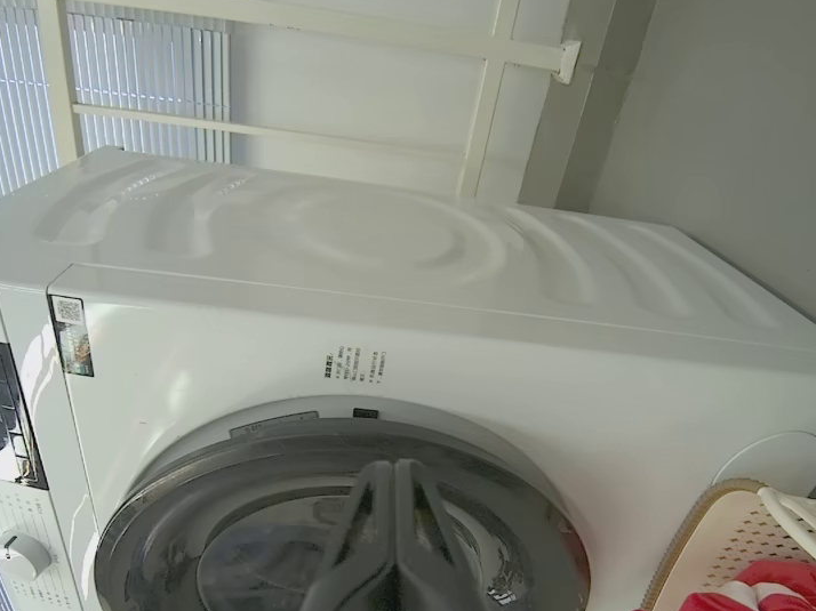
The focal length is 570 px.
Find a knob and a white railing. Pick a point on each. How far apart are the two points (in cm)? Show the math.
Knob: pixel (18, 555), depth: about 55.7 cm
White railing: pixel (492, 47), depth: about 103.4 cm
Gap across the image: about 97.8 cm
Depth gap = 103.4 - 55.7 = 47.7 cm
Total distance = sqrt(gap across the image^2 + depth gap^2) = sqrt(97.8^2 + 47.7^2) = 108.8 cm
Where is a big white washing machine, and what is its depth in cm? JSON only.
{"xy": [212, 332], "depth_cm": 42.2}
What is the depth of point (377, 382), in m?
0.443
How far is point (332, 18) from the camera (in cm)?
103.3
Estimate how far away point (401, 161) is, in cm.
121.9
